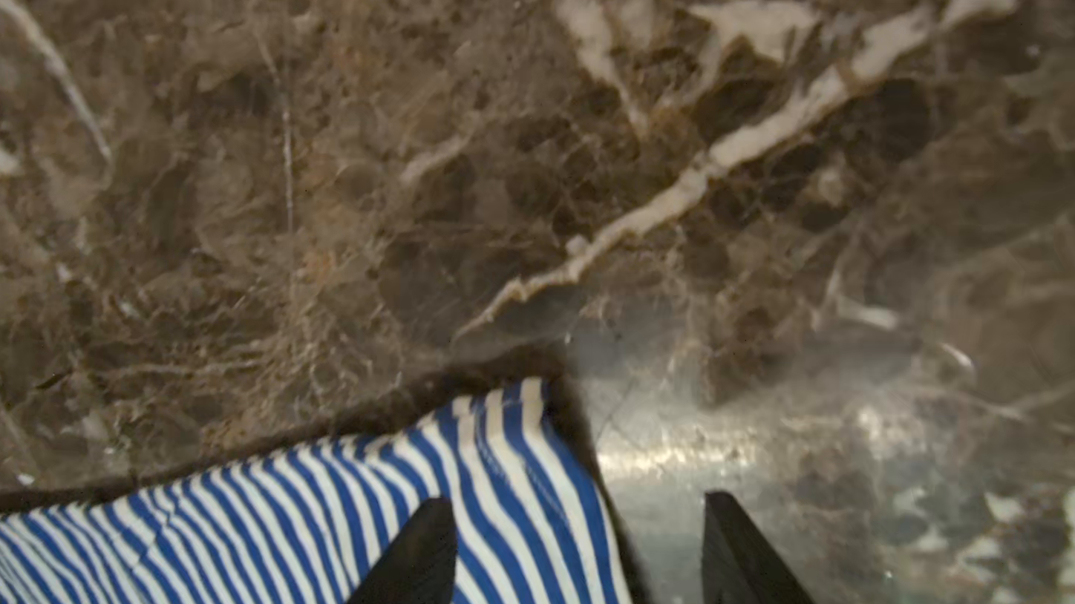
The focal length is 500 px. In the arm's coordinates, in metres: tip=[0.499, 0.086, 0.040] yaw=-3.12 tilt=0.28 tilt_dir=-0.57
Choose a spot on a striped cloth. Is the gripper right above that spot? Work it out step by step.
Striped cloth: at (189, 583)
Where the gripper would land: (602, 438)
Gap right in the picture ≈ -0.144 m
Gap up in the picture ≈ -0.084 m
Picture right, in the arm's axes = (cos(yaw), sin(yaw)) = (cos(-3.12), sin(-3.12)) = (-1.000, -0.022)
Picture up, in the arm's axes = (-sin(yaw), cos(yaw)) = (0.022, -1.000)
Move = gap right · picture right + gap up · picture up = -0.144 · (-1.000, -0.022) + (-0.084) · (0.022, -1.000) = (0.142, 0.087) m
Target = tip + move = (0.499, 0.086) + (0.142, 0.087) = (0.641, 0.173) m
Distance to move = √(0.142² + 0.087²) = 0.167 m
Lined up (within 0.02 m)? 0.167 ≥ 0.02, so no
